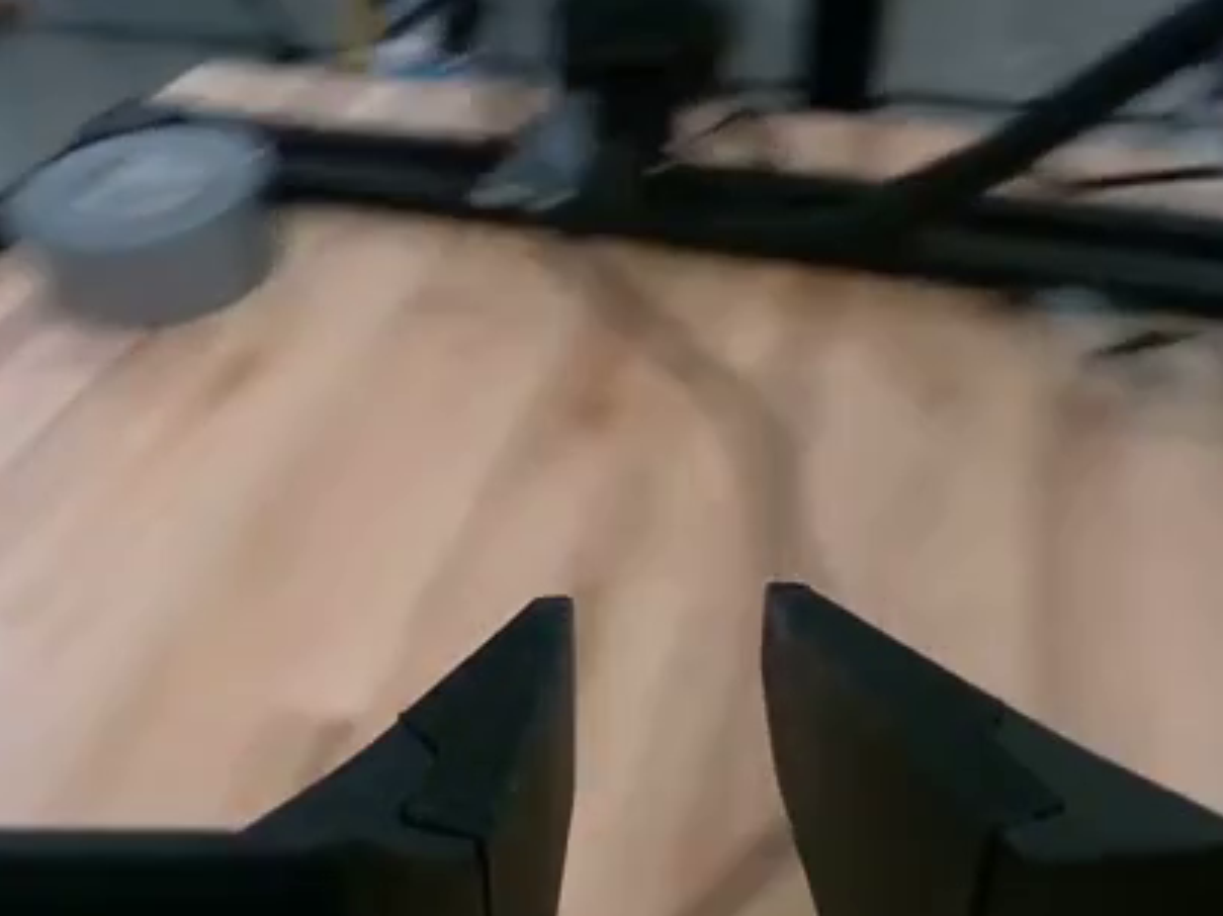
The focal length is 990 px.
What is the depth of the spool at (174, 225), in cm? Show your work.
Physical size ≈ 13.3 cm
Edge pixels: (7, 225), (271, 225)
Size in the image = 271 − 7 = 264 px
Depth = focal length × physical size ÷ size in the image = 990 × 13.3 ÷ 264 = 49.9 cm
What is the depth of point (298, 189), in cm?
60.8
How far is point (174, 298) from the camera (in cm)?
51.3
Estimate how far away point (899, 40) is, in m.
2.616
